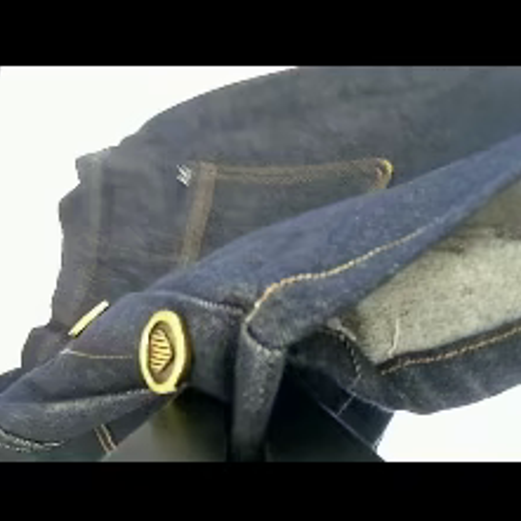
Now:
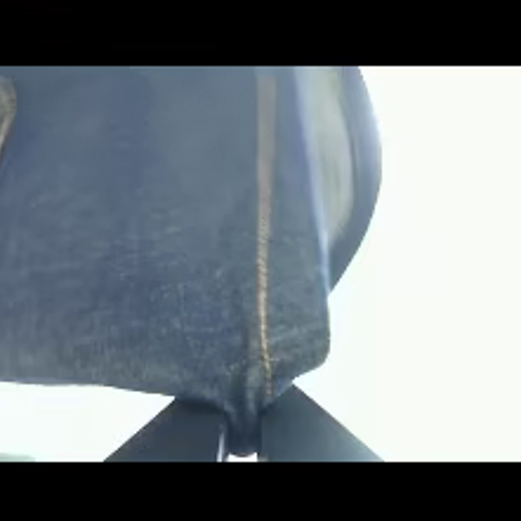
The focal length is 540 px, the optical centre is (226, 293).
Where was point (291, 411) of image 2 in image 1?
on the gripper
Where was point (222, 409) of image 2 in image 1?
on the gripper
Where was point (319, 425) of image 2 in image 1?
on the gripper
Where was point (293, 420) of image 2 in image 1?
on the gripper
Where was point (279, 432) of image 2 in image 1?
on the gripper
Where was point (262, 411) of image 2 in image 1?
on the gripper
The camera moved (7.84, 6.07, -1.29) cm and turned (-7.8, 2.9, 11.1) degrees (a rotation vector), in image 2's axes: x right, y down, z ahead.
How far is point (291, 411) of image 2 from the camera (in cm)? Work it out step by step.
Match in image 1: it moves with the camera, so can't triangulate
Estimated depth ≈ 12.4 cm
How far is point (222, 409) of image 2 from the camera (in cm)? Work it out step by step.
Match in image 1: it moves with the camera, so can't triangulate
Estimated depth ≈ 12.7 cm
